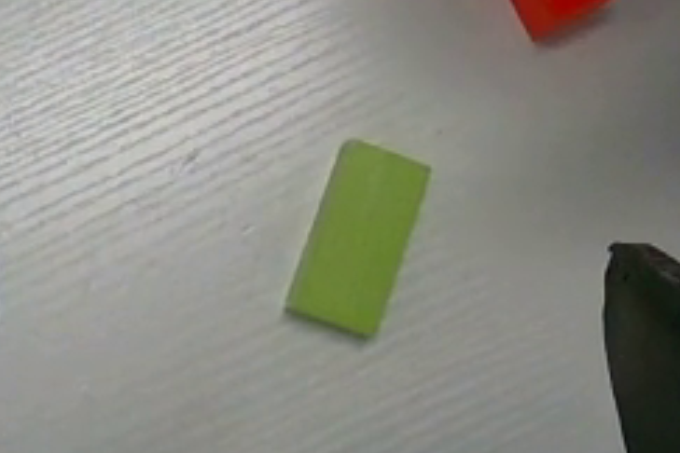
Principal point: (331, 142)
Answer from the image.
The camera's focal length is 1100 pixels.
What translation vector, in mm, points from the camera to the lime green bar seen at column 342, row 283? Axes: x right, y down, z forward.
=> [3, 38, 297]
